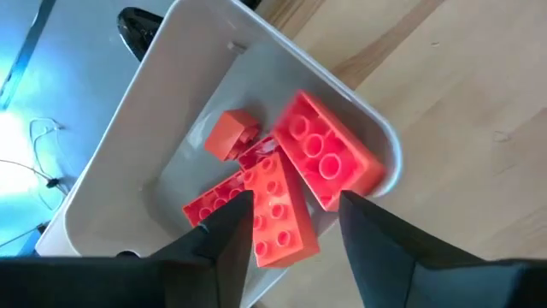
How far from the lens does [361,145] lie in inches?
5.58

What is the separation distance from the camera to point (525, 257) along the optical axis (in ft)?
0.590

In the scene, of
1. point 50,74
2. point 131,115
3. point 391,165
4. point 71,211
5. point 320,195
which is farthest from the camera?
point 50,74

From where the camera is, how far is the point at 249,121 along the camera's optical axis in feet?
0.669

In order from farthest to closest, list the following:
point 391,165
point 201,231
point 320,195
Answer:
1. point 320,195
2. point 391,165
3. point 201,231

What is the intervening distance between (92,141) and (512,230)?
1716mm

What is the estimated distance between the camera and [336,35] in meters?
0.191

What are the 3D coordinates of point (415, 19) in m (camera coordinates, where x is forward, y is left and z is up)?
(0.176, -0.090, 0.088)

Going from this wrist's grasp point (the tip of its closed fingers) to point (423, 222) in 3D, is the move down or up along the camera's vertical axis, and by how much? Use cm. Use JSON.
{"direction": "down", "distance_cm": 2.8}

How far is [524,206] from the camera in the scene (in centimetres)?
17.5

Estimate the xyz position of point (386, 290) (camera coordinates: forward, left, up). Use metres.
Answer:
(0.073, -0.030, -0.035)

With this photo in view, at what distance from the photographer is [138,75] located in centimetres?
15.0

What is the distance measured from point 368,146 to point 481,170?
0.239 feet

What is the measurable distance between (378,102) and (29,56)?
1.996 m

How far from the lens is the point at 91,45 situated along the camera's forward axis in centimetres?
136.0

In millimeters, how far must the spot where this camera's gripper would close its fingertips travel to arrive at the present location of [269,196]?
60

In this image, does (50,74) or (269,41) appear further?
(50,74)

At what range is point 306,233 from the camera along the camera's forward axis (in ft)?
0.506

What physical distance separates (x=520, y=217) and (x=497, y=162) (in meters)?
0.039

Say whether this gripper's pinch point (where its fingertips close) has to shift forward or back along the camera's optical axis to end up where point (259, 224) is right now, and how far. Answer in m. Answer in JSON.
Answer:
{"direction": "forward", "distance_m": 0.055}

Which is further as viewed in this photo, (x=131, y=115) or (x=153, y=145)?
(x=153, y=145)

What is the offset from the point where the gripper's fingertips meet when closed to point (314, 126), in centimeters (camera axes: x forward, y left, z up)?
(4.4, -1.2, 3.6)

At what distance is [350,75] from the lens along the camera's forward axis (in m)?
0.193

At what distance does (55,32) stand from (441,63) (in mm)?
1852

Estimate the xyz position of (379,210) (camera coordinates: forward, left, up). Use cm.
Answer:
(8.7, -3.3, -1.7)

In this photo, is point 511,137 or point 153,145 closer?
point 511,137

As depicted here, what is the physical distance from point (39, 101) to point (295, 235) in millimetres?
1959
